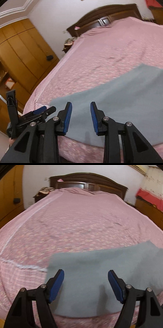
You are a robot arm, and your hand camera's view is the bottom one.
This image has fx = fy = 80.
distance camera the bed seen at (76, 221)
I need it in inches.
13.6 inches
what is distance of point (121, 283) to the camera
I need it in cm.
7.2 centimeters
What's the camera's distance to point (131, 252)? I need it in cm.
21.6 centimeters
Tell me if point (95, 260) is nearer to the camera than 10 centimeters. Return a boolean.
false
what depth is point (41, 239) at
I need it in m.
0.243 meters
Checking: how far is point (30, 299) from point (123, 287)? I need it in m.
0.105 meters
